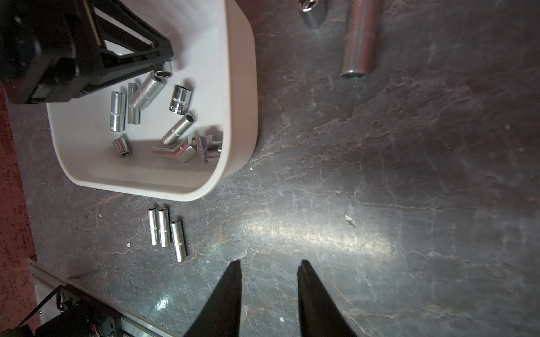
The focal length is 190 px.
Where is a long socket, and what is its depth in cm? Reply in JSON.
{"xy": [164, 212], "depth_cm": 24.5}
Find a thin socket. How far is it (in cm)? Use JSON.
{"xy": [179, 242], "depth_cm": 23.8}
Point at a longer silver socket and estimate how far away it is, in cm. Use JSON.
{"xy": [117, 122], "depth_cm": 25.5}
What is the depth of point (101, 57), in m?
0.13
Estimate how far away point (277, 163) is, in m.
0.18
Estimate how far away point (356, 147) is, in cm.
14.9
